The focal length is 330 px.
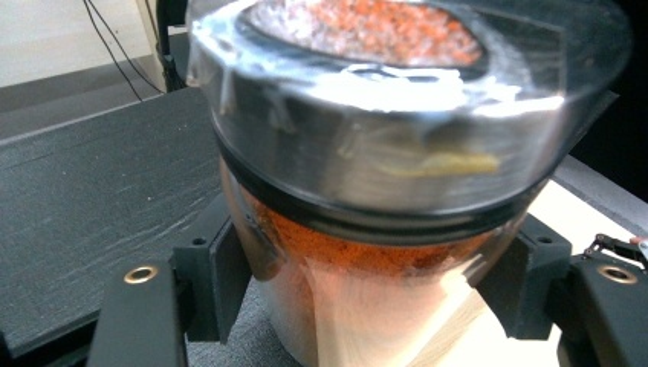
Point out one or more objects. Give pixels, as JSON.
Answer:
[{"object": "steel-lidded jar", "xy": [367, 199]}]

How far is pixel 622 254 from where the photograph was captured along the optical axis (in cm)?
40.2
